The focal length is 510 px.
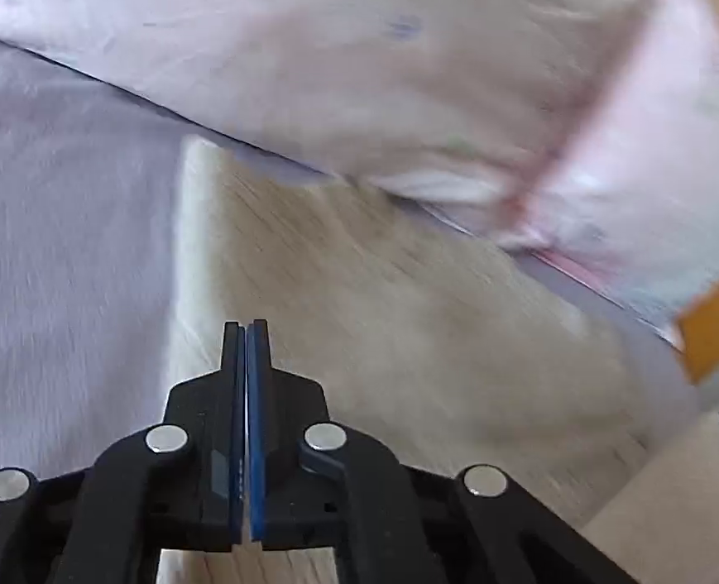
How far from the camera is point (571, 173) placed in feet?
1.407

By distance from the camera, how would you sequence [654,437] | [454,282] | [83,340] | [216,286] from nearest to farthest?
1. [83,340]
2. [216,286]
3. [454,282]
4. [654,437]

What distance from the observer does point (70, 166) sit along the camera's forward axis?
21.5 centimetres

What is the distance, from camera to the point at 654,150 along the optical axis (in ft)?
1.305

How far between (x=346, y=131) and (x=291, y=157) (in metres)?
0.038

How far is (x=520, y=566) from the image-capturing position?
6.1 centimetres

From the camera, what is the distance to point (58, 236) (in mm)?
195

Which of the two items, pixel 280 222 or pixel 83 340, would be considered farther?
pixel 280 222

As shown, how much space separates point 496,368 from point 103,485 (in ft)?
0.948

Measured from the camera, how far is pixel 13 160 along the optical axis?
0.642ft

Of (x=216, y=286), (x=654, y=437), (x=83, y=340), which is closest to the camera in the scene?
(x=83, y=340)

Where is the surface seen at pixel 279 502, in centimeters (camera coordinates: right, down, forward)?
(-1.1, 3.3, 7.3)

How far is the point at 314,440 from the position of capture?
81mm

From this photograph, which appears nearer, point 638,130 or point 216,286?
point 216,286

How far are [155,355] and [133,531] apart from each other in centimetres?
15.2

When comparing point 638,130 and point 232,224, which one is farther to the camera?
point 638,130

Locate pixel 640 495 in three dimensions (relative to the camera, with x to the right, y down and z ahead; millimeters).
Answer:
(251, 181, 368)

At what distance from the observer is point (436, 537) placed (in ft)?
0.241

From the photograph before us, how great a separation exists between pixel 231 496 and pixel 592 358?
41.8 centimetres

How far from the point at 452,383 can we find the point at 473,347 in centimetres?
3.9

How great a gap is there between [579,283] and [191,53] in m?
0.446

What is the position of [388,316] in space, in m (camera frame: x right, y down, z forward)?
(0.017, 0.014, 0.288)

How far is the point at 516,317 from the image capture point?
1.227 ft
